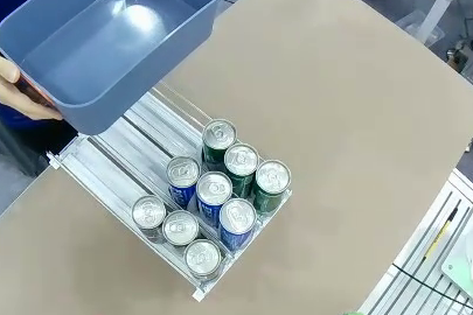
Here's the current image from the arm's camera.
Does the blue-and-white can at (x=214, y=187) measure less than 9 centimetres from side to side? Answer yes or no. yes
